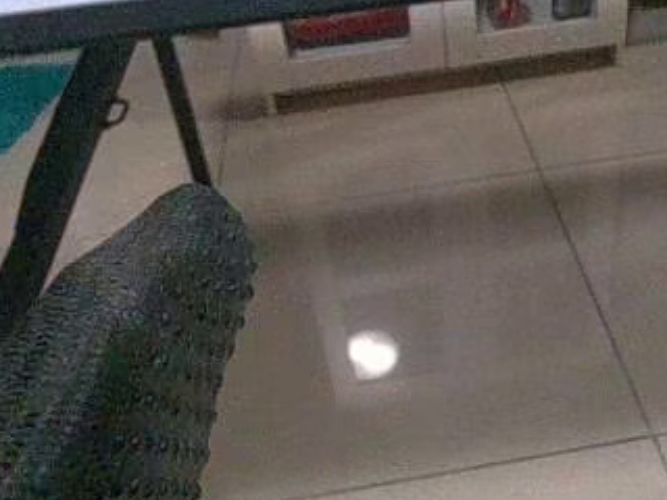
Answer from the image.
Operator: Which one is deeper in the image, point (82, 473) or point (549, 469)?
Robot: Point (549, 469).
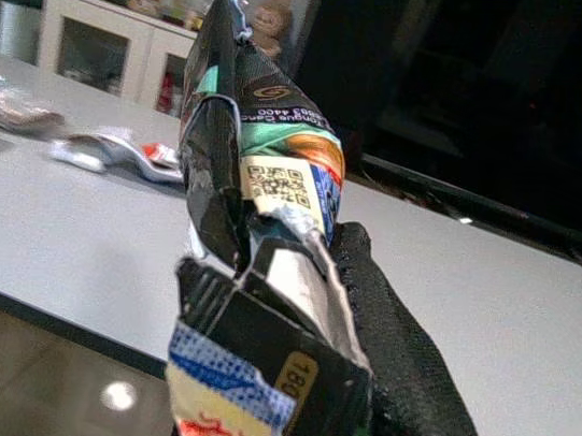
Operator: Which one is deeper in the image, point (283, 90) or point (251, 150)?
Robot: Point (283, 90).
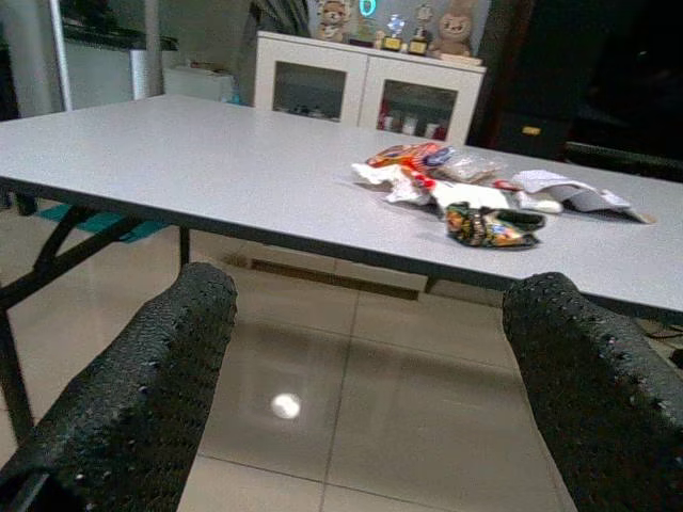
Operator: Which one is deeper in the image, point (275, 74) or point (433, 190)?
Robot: Point (275, 74).
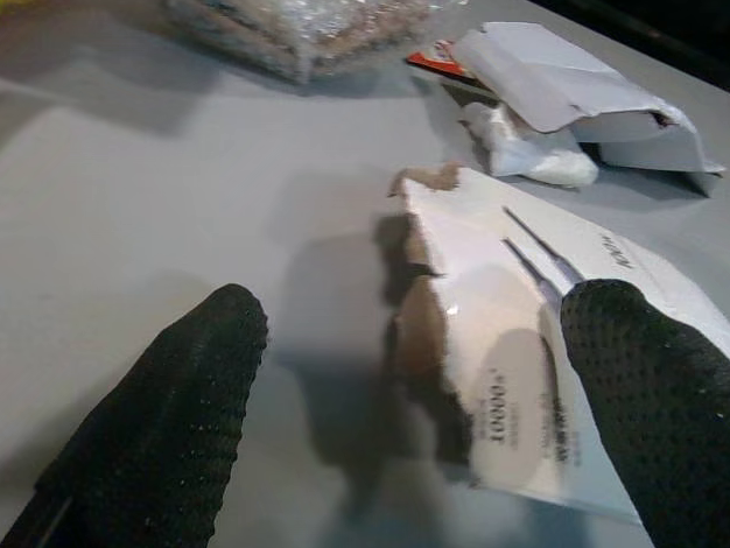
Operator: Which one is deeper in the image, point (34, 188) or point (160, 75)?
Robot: Point (160, 75).
